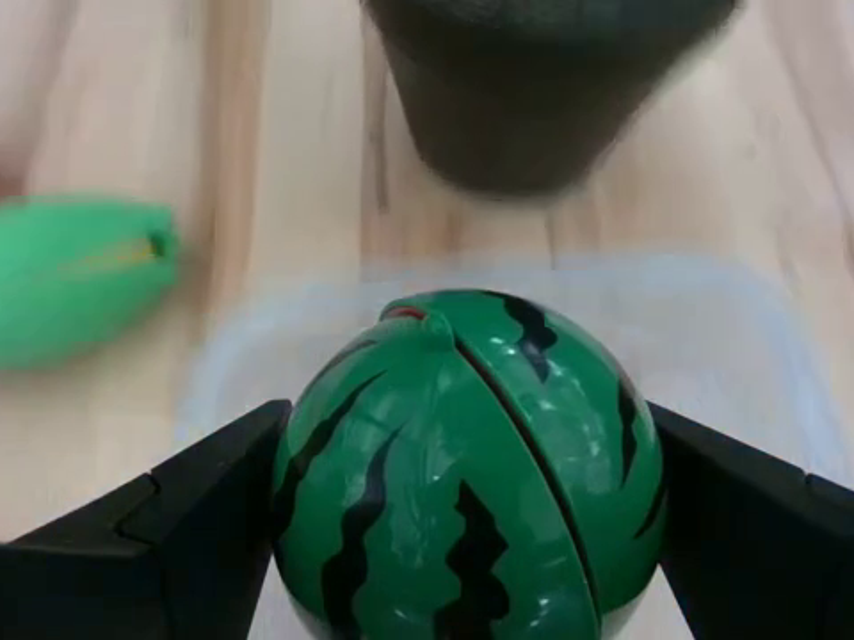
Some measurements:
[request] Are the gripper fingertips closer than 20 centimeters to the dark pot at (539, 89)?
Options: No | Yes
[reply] Yes
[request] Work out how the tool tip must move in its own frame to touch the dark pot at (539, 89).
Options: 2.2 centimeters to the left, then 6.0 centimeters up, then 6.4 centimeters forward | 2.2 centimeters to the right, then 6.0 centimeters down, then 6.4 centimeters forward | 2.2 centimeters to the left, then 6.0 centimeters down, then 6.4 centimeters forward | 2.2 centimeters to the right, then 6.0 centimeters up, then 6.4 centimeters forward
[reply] 2.2 centimeters to the right, then 6.0 centimeters up, then 6.4 centimeters forward
